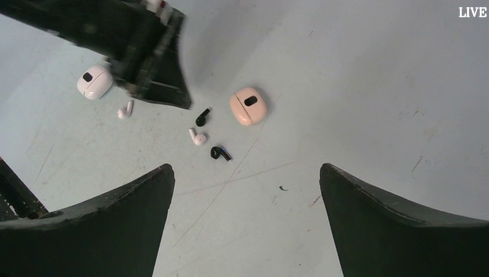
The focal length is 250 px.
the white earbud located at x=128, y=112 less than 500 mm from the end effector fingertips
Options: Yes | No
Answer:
Yes
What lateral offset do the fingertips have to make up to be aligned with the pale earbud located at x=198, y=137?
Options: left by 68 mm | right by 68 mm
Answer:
left by 68 mm
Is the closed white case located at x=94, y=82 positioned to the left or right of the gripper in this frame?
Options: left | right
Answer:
left
